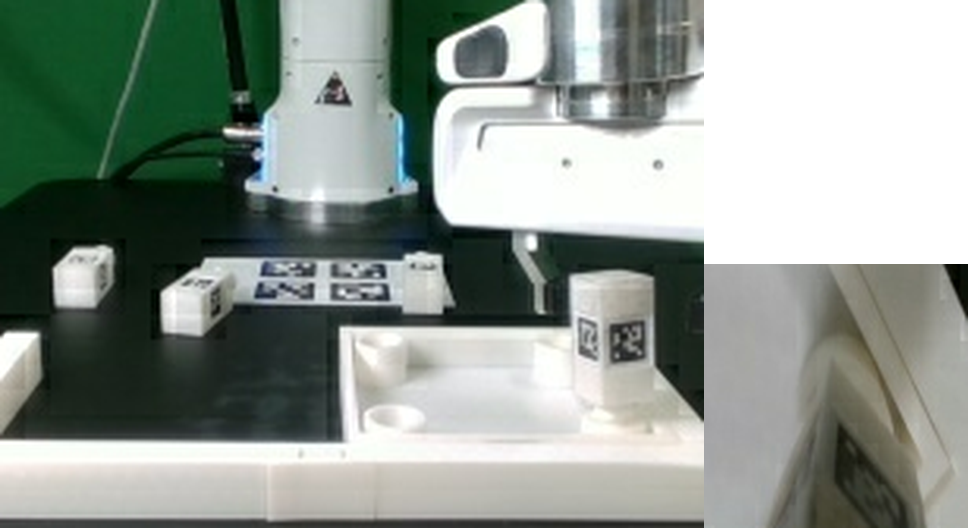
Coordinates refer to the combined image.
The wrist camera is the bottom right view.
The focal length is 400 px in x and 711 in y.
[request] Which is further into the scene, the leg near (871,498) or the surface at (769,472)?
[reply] The surface at (769,472).
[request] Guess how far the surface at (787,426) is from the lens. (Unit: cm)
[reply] 15.8 cm.
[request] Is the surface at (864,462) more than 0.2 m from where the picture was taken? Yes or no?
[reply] No.
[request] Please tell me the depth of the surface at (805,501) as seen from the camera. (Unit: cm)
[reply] 7.1 cm.
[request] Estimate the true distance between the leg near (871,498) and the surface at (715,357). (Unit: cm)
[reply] 8.4 cm.
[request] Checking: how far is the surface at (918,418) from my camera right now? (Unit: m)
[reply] 0.135 m.
